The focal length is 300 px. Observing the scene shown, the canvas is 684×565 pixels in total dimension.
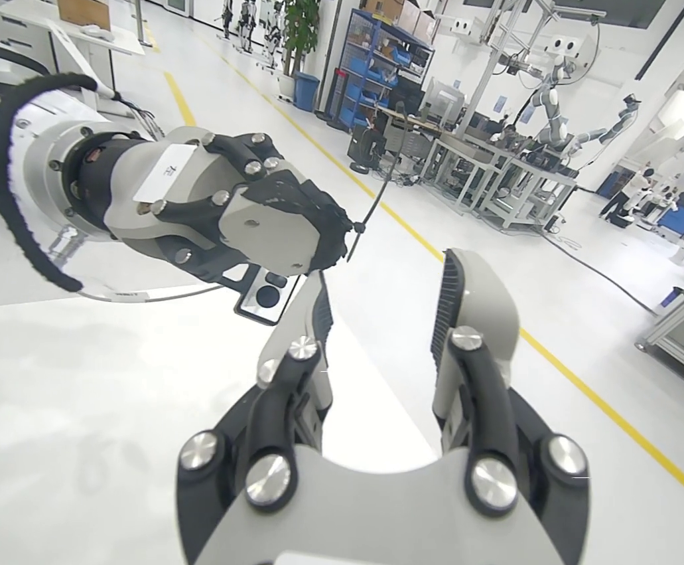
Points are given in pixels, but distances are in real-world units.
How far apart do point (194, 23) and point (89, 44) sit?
5230 millimetres

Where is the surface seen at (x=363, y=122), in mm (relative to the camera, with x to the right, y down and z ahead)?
(383, -2607, 4686)

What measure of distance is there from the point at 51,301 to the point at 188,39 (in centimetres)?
685.4

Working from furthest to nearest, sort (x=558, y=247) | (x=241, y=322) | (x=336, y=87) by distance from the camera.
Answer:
(x=336, y=87) → (x=558, y=247) → (x=241, y=322)

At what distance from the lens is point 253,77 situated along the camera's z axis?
17.694 ft

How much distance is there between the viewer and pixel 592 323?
7.444 ft

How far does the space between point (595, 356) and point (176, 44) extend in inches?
280.89

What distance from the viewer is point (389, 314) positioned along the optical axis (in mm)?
1739

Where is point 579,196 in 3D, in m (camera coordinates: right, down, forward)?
(4.682, -1.686, 5.115)

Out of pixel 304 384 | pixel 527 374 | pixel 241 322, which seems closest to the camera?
pixel 304 384

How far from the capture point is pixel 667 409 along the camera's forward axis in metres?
1.650

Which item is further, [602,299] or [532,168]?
[532,168]

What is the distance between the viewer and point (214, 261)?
0.154 meters

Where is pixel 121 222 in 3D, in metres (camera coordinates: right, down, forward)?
(-0.107, -0.030, 0.163)

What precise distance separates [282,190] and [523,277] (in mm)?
3041

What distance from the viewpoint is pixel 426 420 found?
1.252 m

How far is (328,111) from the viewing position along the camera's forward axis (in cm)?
505.8

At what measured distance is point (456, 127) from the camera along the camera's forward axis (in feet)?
13.061

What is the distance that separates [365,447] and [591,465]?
4.975 ft

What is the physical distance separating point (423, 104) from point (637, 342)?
3.640 metres

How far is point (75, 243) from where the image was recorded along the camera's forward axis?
205 millimetres

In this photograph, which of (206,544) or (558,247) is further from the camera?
(558,247)

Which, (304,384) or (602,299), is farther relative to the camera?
(602,299)
